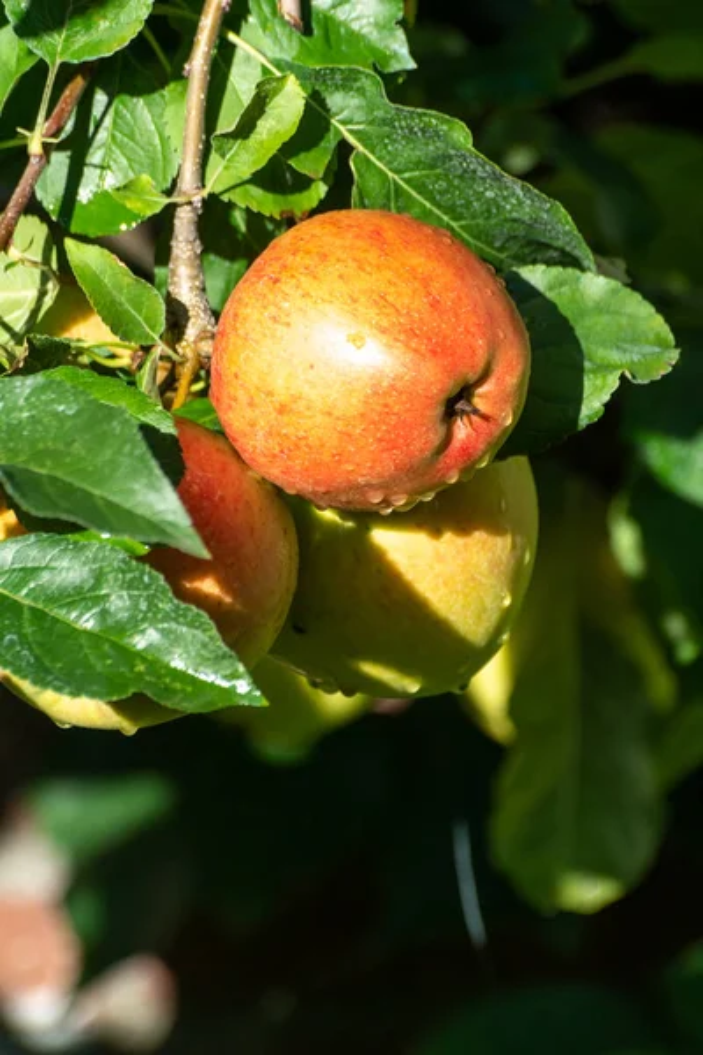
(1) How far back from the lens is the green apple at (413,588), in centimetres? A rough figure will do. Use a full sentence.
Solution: The photo places the green apple at (413,588) at a depth of 61 cm.
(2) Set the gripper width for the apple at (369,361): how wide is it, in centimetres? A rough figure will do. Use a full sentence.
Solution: To grasp the apple at (369,361), the gripper must open about 7 cm.
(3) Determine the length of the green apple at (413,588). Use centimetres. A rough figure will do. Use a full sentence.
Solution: At its longest, the green apple at (413,588) measures roughly 7 cm.
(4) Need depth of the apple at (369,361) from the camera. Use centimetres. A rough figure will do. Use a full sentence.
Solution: From the viewpoint of this photo, the apple at (369,361) is 52 cm away.
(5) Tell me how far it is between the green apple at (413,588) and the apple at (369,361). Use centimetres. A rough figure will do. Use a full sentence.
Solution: The green apple at (413,588) and the apple at (369,361) are 10 cm apart.
